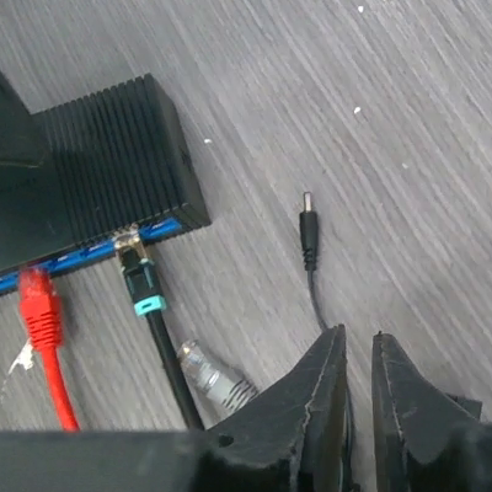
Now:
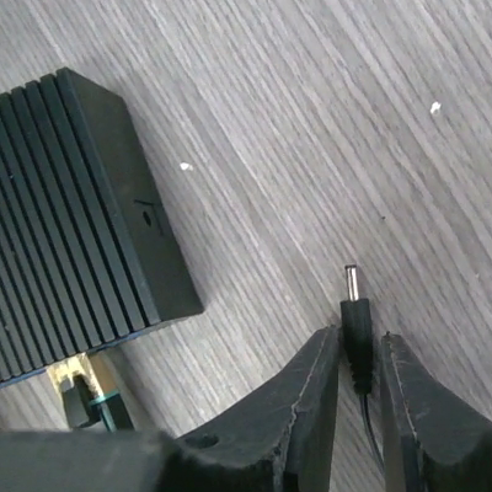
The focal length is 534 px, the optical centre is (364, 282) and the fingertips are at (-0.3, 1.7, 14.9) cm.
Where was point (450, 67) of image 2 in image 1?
[366, 88]
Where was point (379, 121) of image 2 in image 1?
[324, 117]
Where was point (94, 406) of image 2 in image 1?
[140, 264]
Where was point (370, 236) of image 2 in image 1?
[317, 181]
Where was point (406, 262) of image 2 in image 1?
[338, 196]
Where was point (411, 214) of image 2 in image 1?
[341, 168]
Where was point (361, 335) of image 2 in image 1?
[308, 235]
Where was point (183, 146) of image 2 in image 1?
[207, 130]
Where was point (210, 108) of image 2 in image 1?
[225, 110]
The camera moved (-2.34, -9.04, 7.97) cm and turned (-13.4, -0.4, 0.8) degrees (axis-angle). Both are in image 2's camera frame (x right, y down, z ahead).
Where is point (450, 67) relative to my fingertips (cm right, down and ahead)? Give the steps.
Same point in image 1: (366, 88)
Lens distortion: small
Without the rotation = (366, 88) rotated by (13.4, 0.4, -0.8) degrees = (366, -70)
Shift in y = -70 − 67 = -137 px
Pixels from centre = -70 − 282 = -352 px
Depth = (focal length × move down − pixels from centre × move ahead) ÷ shift = (534 × (-9.04) − (-352) × 7.97) ÷ (-137) = (-4827.36 − (-2805.44)) ÷ (-137) = -2021.92 ÷ (-137) = 14.8 cm
Right of the camera = (x − centre x) × depth ÷ focal length = (450 − 364) × 14.8 ÷ 534 = 2.4 cm
Down from the camera = (y − centre y) × depth ÷ focal length = (67 − 282) × 14.8 ÷ 534 = -6.0 cm
From the fingertips = (right, down, depth) − fingertips = (2.4, -6.0, 14.8) − (-0.3, 1.7, 14.9) = (2.7, -7.7, -0.1) cm
Between the fingers? no
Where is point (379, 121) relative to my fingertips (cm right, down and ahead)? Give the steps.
Same point in image 1: (324, 117)
Lens distortion: small
Without the rotation = (324, 117) rotated by (13.4, 0.4, -0.8) degrees = (320, -33)
Shift in y = -33 − 121 = -154 px
Pixels from centre = -33 − 282 = -315 px
Depth = (focal length × move down − pixels from centre × move ahead) ÷ shift = (534 × (-9.04) − (-315) × 7.97) ÷ (-154) = (-4827.36 − (-2510.55)) ÷ (-154) = -2316.81 ÷ (-154) = 15.0 cm
Right of the camera = (x − centre x) × depth ÷ focal length = (379 − 364) × 15.0 ÷ 534 = 0.4 cm
Down from the camera = (y − centre y) × depth ÷ focal length = (121 − 282) × 15.0 ÷ 534 = -4.5 cm
From the fingertips = (right, down, depth) − fingertips = (0.4, -4.5, 15.0) − (-0.3, 1.7, 14.9) = (0.7, -6.2, 0.1) cm
Between the fingers? no
